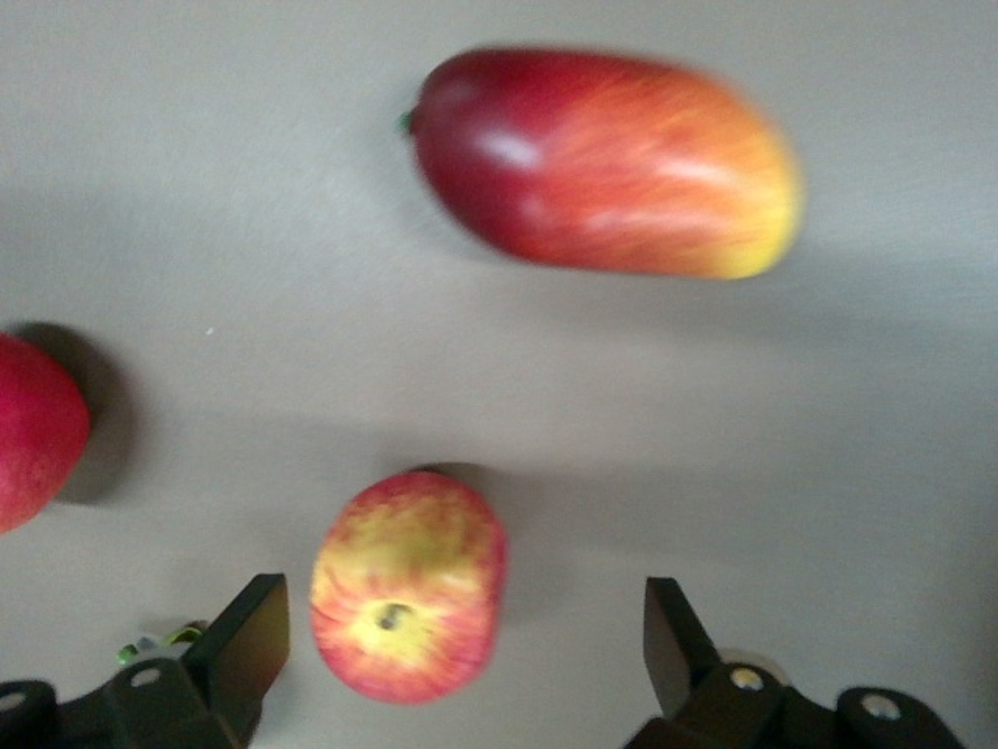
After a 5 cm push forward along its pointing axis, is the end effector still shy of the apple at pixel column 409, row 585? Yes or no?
no
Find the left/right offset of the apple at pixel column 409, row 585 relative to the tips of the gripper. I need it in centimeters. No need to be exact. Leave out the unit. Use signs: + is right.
-2
